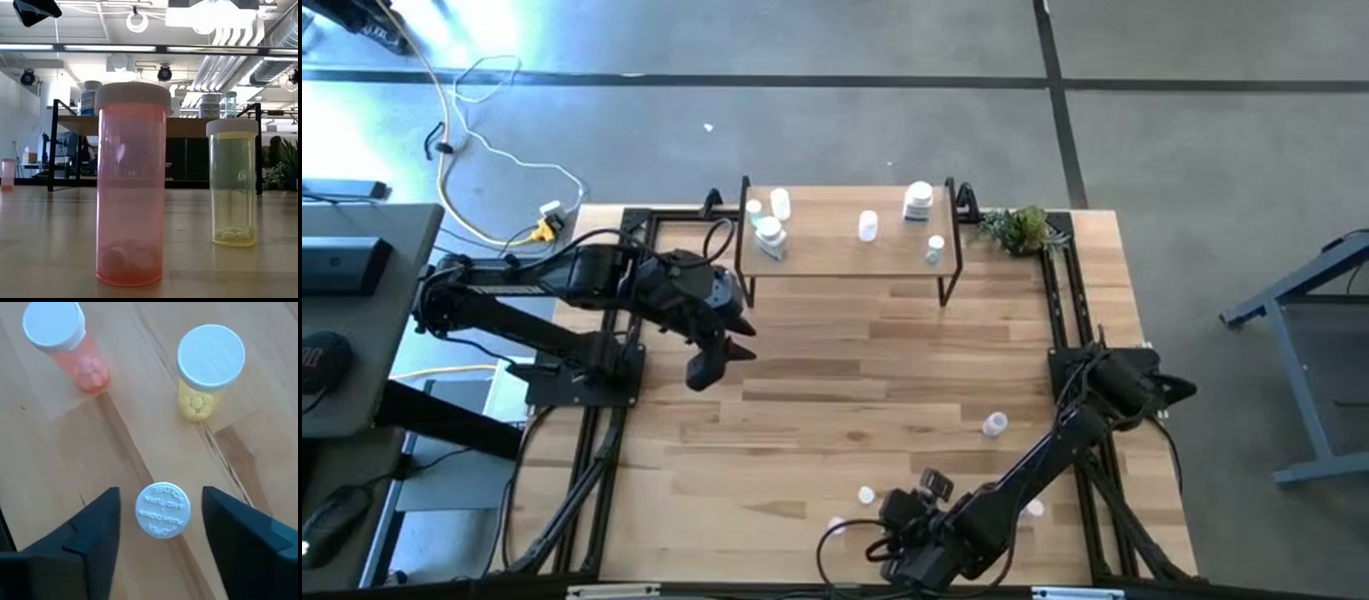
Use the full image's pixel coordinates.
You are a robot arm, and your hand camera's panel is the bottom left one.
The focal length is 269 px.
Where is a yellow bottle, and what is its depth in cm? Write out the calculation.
Location: (206, 370)
Edges: (179, 372), (239, 372)
Size in pixels = 239 - 179 = 60 px
True size ≈ 2.2 cm
Depth = focal length × true size / size in pixels = 269 × 2.2 / 60 = 9.9 cm
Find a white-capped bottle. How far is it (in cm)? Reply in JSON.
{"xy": [161, 508], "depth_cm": 10.9}
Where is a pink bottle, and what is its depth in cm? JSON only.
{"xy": [67, 345], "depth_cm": 11.6}
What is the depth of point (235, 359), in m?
0.102
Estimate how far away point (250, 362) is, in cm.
16.3
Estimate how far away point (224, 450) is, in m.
0.157
